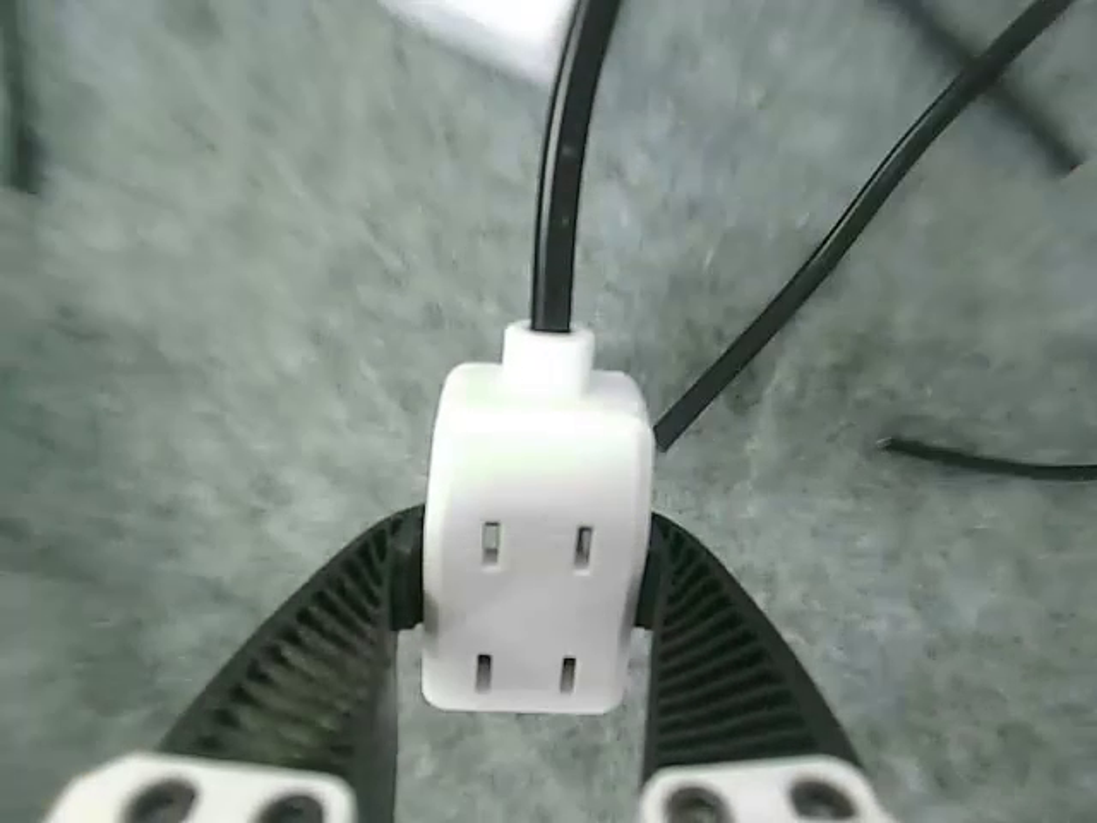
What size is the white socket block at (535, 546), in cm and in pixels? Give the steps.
True size ~ 5.9 cm
Opposite edges: (527, 712), (547, 335)
Size in pixels = sqrt((547 - 527)**2 + (712 - 335)**2) = 378 px
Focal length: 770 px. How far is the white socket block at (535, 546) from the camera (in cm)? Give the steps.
Depth = focal length * true size / size in pixels = 770 * 5.9 / 378 = 12.0 cm
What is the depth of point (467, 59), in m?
0.18
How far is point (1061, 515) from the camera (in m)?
0.17
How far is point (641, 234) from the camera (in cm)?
17.4
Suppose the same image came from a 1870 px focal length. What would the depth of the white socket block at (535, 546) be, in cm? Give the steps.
Depth = focal length * true size / size in pixels = 1870 * 5.9 / 378 = 29.2 cm
